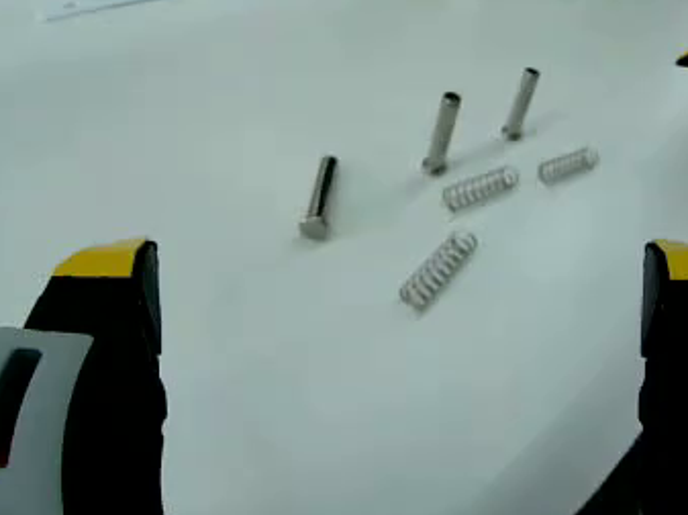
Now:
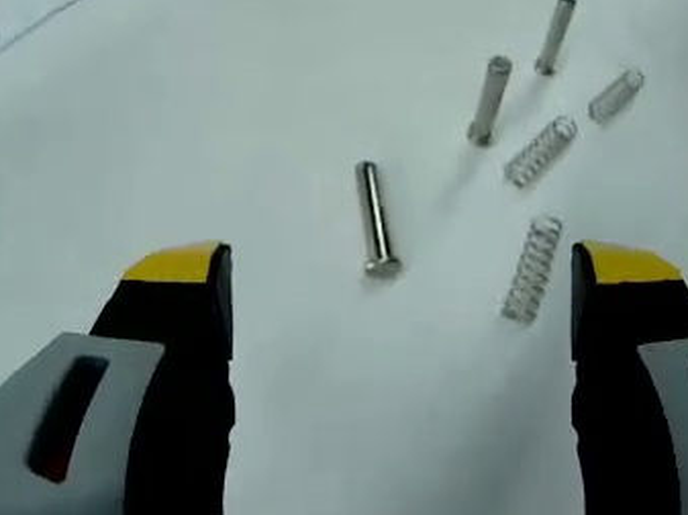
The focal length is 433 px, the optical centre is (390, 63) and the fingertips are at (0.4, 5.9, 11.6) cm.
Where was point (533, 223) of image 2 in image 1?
[453, 235]
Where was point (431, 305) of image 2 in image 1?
[344, 272]
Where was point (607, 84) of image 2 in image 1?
[562, 154]
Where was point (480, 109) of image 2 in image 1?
[434, 140]
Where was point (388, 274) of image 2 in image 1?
[317, 237]
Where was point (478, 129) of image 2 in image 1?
[432, 161]
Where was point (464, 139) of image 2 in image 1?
[419, 168]
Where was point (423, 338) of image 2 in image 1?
[327, 293]
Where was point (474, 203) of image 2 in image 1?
[409, 212]
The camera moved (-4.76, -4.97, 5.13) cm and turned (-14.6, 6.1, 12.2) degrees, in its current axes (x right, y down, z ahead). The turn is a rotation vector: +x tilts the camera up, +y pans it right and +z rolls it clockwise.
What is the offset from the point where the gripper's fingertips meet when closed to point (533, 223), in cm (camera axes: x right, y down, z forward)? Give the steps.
Match in image 1: (453, 235)
Lens distortion: large, but it mostly cancels out here
Corrected for the turn = (453, 235) rotated by (14.6, -6.1, -12.2) degrees = (425, 105)
Parallax in y = 105 − 223 = -118 px
Pixels from centre = 105 − 63 = 42 px
Depth = (focal length × move down − pixels from centre × move ahead) ÷ parallax = (433 × (-4.97) − 42 × 5.13) ÷ (-118) = (-2152.01 − 215.46) ÷ (-118) = -2367.47 ÷ (-118) = 20.1 cm
Right of the camera ≈ 7.2 cm
Down from the camera ≈ 8.1 cm
Offset = (right, down, depth) − fingertips = (7.2, 8.1, 20.1) − (0.4, 5.9, 11.6) = (6.8, 2.2, 8.5) cm
Between the fingers? no
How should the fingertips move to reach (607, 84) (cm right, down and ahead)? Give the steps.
Match in image 1: (562, 154)
Lens distortion: large, but it mostly cancels out here
Corrected for the turn = (562, 154) rotated by (14.6, -6.1, -12.2) degrees = (512, 10)
Parallax in x = 512 − 607 = -95 px
Pixels from centre = 512 − 390 = 122 px
Depth = (focal length × move right − pixels from centre × move ahead) ÷ parallax = (433 × (-4.76) − 122 × 5.13) ÷ (-95) = (-2061.08 − 625.86) ÷ (-95) = -2686.94 ÷ (-95) = 28.3 cm
Right of the camera ≈ 15.5 cm
Down from the camera ≈ 1.5 cm
Offset = (right, down, depth) − fingertips = (15.5, 1.5, 28.3) − (0.4, 5.9, 11.6) = (15.1, -4.4, 16.7) cm
Between the fingers? no
